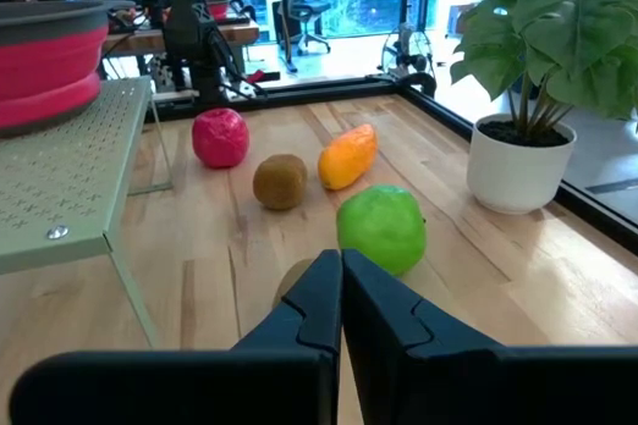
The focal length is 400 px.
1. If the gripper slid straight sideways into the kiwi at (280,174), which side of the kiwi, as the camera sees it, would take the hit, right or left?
Right
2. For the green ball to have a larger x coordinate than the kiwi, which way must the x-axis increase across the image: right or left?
Right
